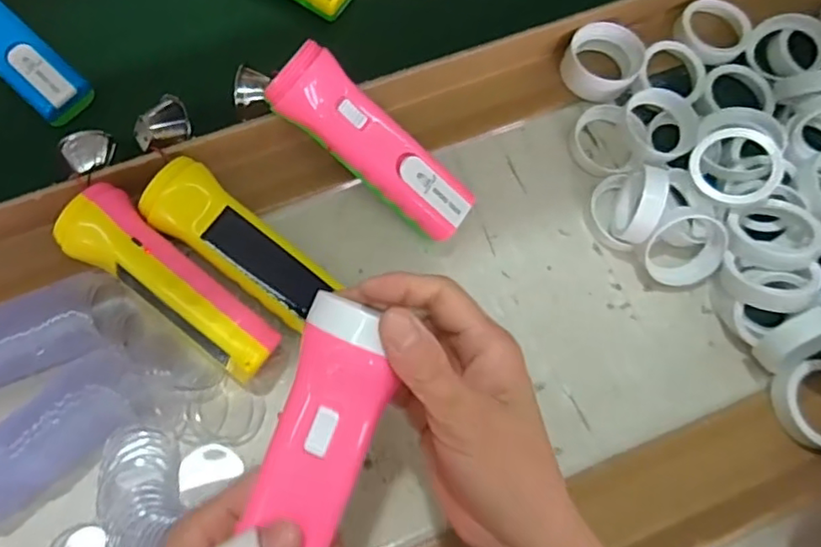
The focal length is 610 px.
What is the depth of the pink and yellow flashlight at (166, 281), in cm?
38.8
